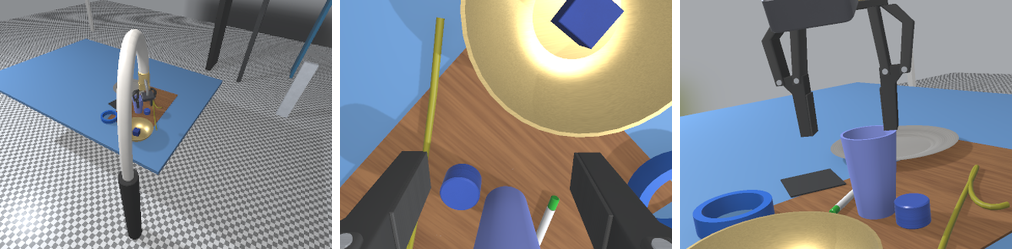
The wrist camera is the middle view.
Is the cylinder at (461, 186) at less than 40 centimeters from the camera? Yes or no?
yes
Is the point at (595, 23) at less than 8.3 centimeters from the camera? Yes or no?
no
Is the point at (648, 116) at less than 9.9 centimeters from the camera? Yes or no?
no
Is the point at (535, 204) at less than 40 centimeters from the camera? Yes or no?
yes
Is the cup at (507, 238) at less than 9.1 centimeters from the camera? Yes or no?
no
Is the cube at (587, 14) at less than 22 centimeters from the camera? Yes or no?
yes
